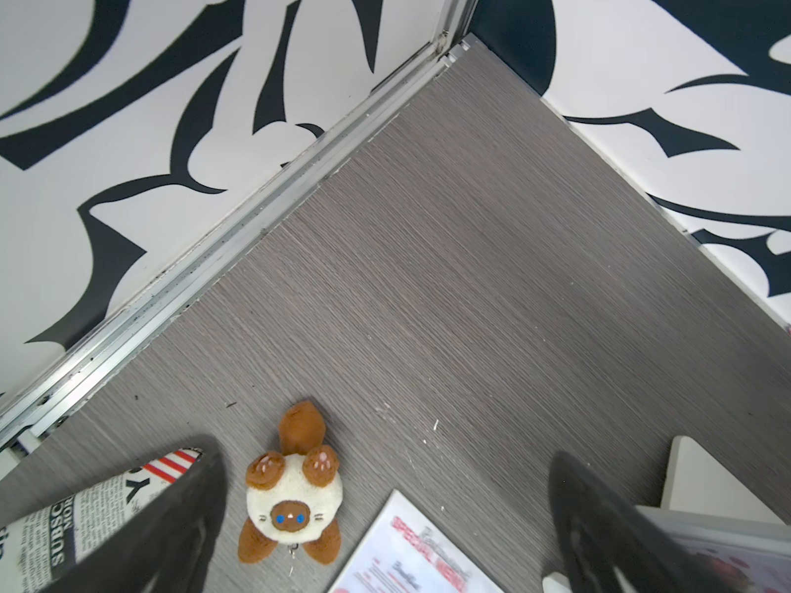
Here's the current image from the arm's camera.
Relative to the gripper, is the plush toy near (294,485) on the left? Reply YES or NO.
YES.

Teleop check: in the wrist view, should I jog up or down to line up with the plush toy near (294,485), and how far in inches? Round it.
Just 6 in down.

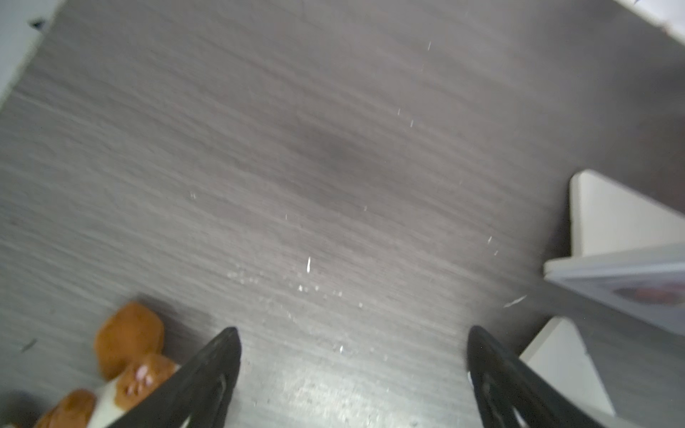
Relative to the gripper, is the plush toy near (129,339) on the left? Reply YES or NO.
YES.

